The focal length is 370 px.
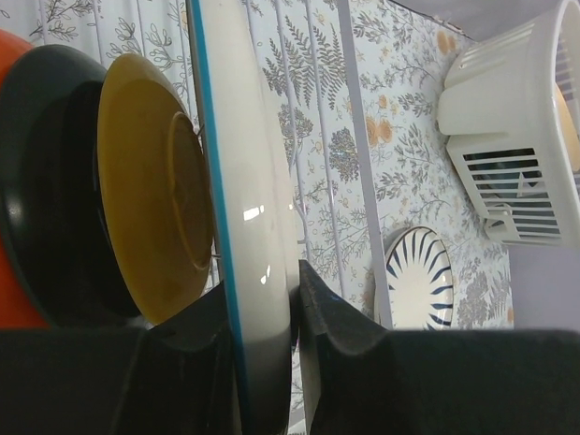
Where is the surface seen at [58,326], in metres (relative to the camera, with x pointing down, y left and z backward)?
(0.040, 0.086, -0.131)

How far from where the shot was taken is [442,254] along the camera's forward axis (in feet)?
1.820

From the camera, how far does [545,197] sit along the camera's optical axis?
0.557m

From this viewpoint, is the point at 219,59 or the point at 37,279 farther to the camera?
the point at 37,279

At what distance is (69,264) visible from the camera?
13.0cm

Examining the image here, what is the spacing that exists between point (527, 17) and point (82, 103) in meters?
0.818

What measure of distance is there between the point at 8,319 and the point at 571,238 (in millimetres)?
714

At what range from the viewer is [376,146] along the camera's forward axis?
1.536 feet

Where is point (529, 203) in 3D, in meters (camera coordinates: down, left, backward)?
(-0.022, -0.377, -0.584)

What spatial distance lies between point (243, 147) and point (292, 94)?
1.009 feet

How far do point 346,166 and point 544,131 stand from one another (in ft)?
0.870

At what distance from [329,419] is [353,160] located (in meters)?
0.393

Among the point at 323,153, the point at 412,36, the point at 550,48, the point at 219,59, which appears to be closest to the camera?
the point at 219,59

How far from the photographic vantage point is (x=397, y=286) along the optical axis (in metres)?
0.477

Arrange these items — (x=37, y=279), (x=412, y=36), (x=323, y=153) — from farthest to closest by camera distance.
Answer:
(x=412, y=36) > (x=323, y=153) > (x=37, y=279)

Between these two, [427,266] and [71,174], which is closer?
[71,174]

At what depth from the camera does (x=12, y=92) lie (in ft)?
0.418

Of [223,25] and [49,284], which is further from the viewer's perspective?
[49,284]

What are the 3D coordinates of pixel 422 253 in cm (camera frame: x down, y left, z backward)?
(5.2, -18.8, -52.4)

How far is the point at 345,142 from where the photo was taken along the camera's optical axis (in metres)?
0.424

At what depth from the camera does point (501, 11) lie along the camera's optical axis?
65.8cm

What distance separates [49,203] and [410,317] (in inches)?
18.57

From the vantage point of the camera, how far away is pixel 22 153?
123 millimetres
